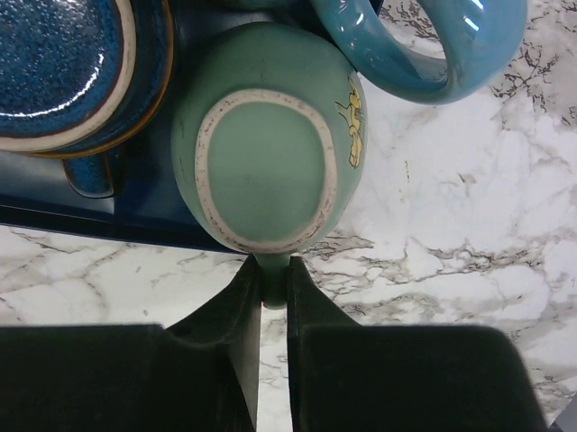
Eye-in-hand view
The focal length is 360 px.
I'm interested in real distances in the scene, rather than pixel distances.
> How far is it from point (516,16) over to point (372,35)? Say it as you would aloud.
Six centimetres.
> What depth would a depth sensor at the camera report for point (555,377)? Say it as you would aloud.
Thirty-four centimetres.
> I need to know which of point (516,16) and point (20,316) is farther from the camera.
Point (20,316).
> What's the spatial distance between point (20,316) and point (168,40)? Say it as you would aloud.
Seventeen centimetres.
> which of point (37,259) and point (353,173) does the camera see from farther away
Point (37,259).
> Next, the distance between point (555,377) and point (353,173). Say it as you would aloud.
Thirty-seven centimetres.
